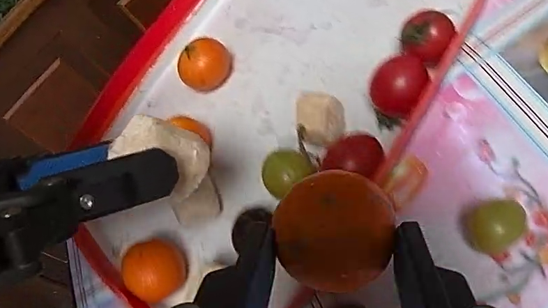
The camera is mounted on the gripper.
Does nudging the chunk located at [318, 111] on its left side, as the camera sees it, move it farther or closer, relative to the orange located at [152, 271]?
farther
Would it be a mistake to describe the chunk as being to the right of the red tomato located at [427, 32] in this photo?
yes
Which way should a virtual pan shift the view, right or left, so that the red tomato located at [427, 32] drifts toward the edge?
left
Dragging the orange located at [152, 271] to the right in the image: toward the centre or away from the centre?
toward the centre
